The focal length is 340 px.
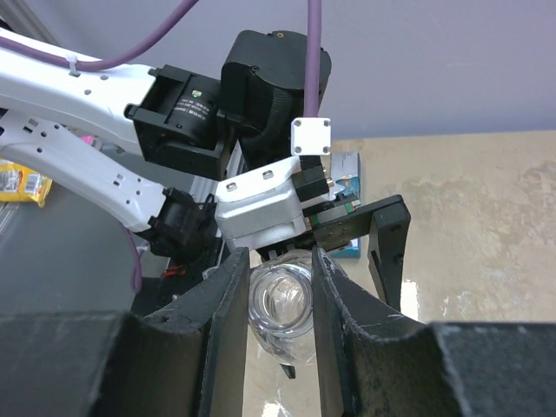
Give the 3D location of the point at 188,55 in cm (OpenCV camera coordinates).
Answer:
(-16.7, -27.5, 59.0)

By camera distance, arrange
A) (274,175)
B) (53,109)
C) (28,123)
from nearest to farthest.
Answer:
(274,175), (53,109), (28,123)

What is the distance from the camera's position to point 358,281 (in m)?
0.516

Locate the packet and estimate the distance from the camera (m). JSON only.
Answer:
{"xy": [349, 178], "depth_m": 0.572}

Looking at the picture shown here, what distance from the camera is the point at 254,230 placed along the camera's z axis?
175 mm

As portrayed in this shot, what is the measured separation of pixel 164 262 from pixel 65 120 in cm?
35.5

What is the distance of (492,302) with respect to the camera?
0.460m

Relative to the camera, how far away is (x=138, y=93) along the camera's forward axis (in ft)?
0.895

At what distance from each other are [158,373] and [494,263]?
0.555 m

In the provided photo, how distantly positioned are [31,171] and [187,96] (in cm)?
67.2

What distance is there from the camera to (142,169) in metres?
0.742

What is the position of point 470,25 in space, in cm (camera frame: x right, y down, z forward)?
(26.7, -27.1, 48.6)

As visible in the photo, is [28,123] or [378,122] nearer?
[28,123]

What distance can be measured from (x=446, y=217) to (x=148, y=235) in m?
0.452

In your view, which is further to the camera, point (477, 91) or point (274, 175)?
point (477, 91)

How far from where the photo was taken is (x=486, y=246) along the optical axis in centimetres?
50.2

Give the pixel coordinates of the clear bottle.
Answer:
[280, 304]

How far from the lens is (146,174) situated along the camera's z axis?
0.734 meters

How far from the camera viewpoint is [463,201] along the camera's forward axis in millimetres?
547
